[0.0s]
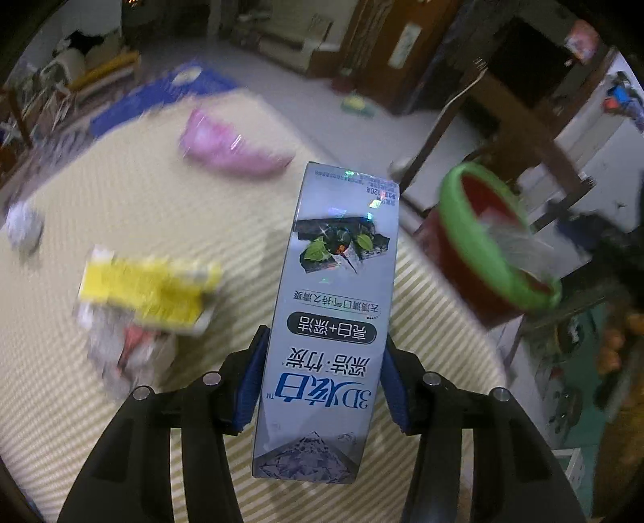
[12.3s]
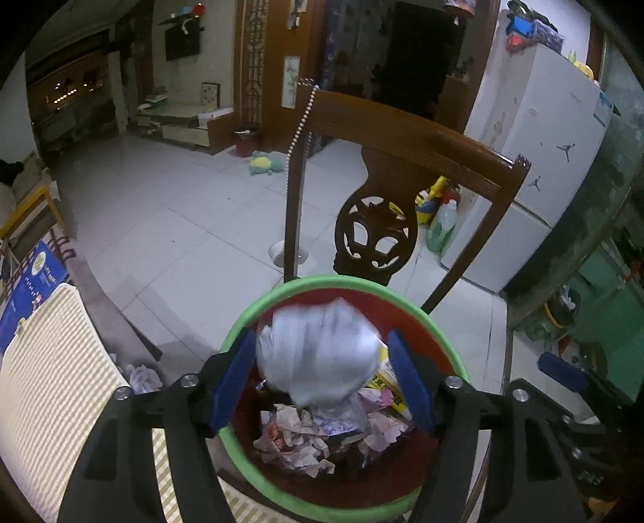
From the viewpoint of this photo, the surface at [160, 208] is 58.5 in away.
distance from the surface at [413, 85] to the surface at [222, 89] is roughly 95.7 in
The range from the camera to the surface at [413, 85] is 97.7 in.
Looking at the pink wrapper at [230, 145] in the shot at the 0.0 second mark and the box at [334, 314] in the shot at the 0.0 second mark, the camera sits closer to the box.
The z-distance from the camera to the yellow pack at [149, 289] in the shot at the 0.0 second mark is 5.4 in.
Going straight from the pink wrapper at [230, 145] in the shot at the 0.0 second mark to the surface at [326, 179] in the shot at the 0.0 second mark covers 6.4 in.
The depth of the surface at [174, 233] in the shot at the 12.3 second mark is 52.9 in.
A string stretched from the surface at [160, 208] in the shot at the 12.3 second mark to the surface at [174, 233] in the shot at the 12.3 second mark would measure 14.3 in.
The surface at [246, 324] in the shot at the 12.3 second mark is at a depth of 8.6 in.
